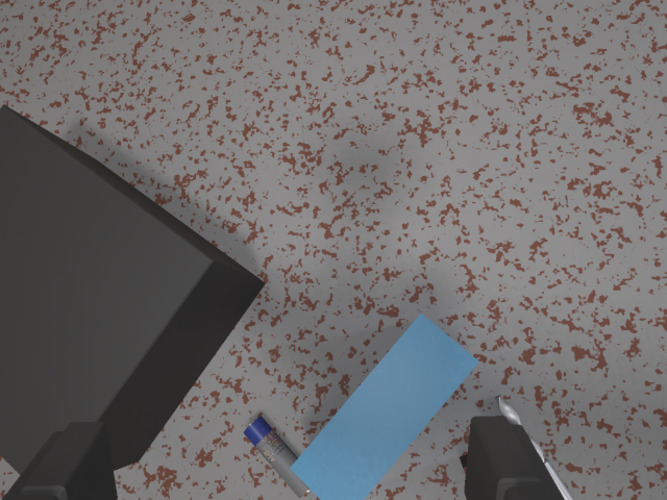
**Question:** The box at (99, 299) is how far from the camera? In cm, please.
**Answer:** Around 26.0 centimeters

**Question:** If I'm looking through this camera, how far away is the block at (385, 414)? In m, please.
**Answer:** Around 0.259 meters

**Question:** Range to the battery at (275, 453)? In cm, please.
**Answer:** Around 30.3 centimeters

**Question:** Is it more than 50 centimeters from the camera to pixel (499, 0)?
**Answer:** No

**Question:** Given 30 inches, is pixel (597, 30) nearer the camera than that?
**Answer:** Yes

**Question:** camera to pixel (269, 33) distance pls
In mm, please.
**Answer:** Around 375 millimeters

